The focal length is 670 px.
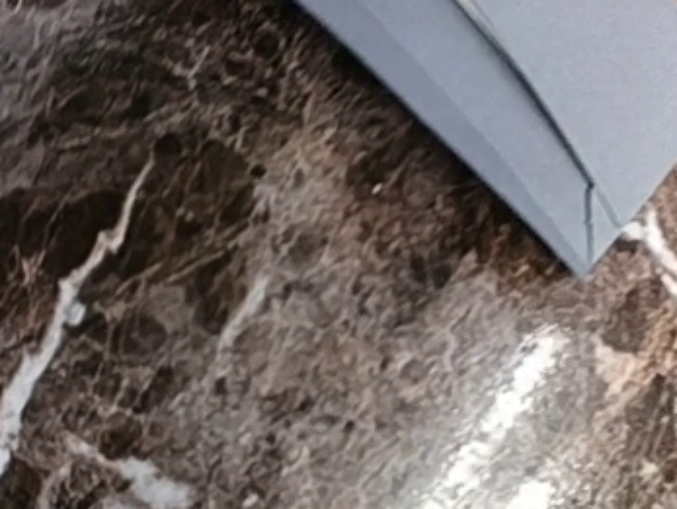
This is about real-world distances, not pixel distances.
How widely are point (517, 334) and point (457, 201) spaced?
35 mm

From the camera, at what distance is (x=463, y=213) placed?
0.527ft

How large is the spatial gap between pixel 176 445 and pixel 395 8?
0.121 m

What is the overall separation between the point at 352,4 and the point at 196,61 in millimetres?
44

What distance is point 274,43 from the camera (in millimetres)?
157

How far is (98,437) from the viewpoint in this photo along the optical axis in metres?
0.124

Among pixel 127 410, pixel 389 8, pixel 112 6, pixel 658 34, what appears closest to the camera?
pixel 127 410

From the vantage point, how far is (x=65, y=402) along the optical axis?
124mm

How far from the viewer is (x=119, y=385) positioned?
12.8 centimetres

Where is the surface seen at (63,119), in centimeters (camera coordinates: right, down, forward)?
(-6.0, -3.0, 13.7)

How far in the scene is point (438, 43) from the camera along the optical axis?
16.9 centimetres

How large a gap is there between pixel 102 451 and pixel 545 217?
11.7 centimetres

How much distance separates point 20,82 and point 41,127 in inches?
0.51

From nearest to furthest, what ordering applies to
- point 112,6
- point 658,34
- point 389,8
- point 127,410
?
point 127,410 → point 112,6 → point 389,8 → point 658,34

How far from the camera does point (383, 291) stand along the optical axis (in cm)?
15.0

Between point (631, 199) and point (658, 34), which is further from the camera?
point (658, 34)

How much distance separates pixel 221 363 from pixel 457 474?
59mm

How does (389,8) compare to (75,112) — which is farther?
(389,8)

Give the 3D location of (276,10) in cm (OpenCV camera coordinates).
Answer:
(-1.5, -6.1, 16.0)

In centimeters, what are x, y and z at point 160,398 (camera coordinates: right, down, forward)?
(-3.5, 2.9, 13.0)

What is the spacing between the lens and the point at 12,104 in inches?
5.31

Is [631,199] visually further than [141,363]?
Yes

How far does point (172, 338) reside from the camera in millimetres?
134
